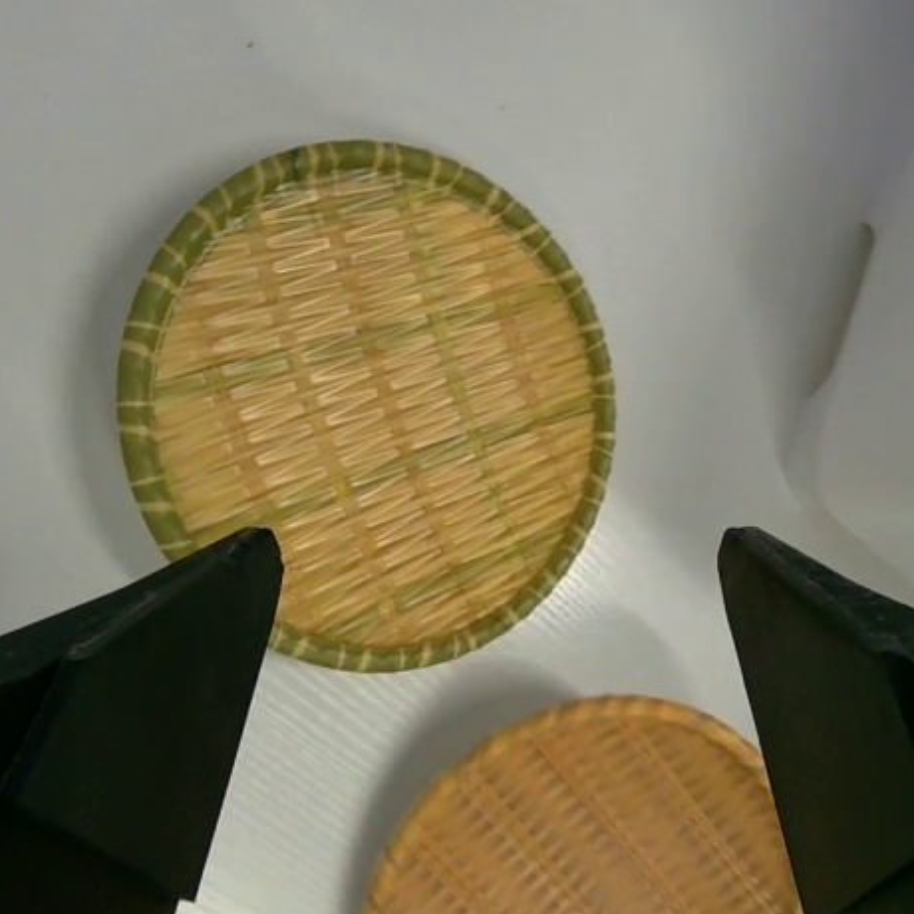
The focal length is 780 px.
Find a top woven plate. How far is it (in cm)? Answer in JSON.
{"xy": [364, 364], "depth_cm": 26.5}
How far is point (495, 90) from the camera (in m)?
0.302
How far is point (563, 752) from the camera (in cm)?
30.2
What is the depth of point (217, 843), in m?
0.244
